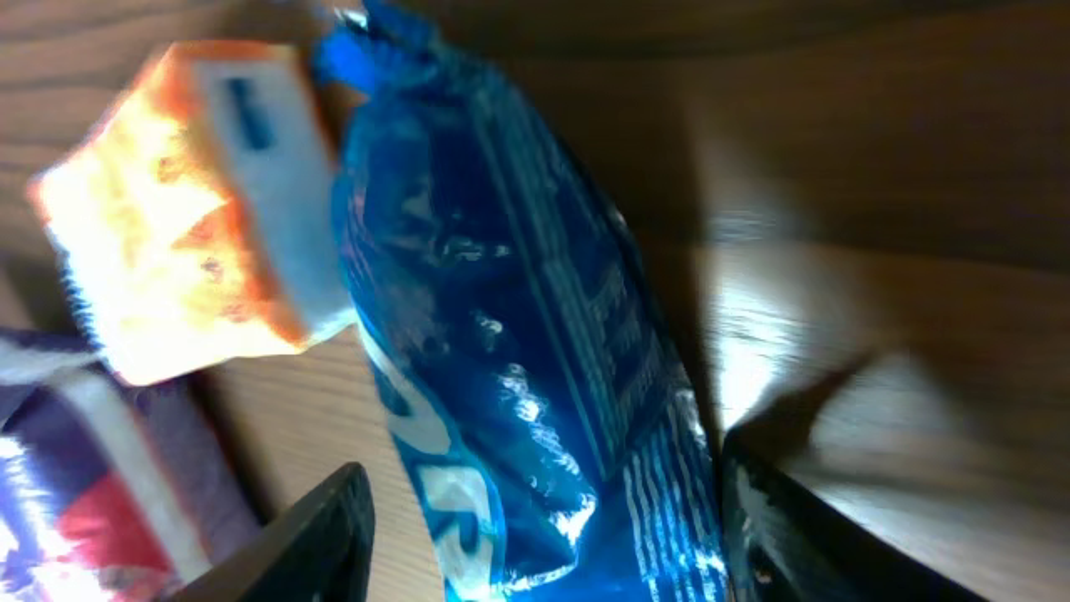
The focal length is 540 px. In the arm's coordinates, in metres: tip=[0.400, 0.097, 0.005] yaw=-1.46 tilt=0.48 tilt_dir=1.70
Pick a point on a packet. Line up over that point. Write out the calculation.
Packet: pixel (537, 393)
Going straight down, the gripper lands at: (529, 498)
Error right in the image ≈ 0.006 m
Error up in the image ≈ 0.030 m
Image right, in the arm's axes = (cos(yaw), sin(yaw)) = (cos(-1.46), sin(-1.46)) = (0.111, -0.994)
Image up, in the arm's axes = (-sin(yaw), cos(yaw)) = (0.994, 0.111)
Move = error right * image right + error up * image up = 0.006 * (0.111, -0.994) + 0.030 * (0.994, 0.111) = (0.030, -0.003) m
Target = tip + move = (0.400, 0.097) + (0.030, -0.003) = (0.430, 0.094) m
Length of the move = sqrt(0.030^2 + (-0.003)^2) = 0.030 m
Lined up before moving (within 0.02 m)? 0.030 >= 0.02, so no
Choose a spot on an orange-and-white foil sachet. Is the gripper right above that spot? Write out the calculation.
Orange-and-white foil sachet: pixel (184, 203)
Going straight down, the gripper lands at: (529, 498)
Error right in the image ≈ -0.057 m
Error up in the image ≈ 0.049 m
Image right, in the arm's axes = (cos(yaw), sin(yaw)) = (cos(-1.46), sin(-1.46)) = (0.111, -0.994)
Image up, in the arm's axes = (-sin(yaw), cos(yaw)) = (0.994, 0.111)
Move = error right * image right + error up * image up = -0.057 * (0.111, -0.994) + 0.049 * (0.994, 0.111) = (0.042, 0.062) m
Target = tip + move = (0.400, 0.097) + (0.042, 0.062) = (0.442, 0.159) m
Length of the move = sqrt(0.042^2 + 0.062^2) = 0.075 m
Lined up (within 0.02 m)? 0.075 >= 0.02, so no
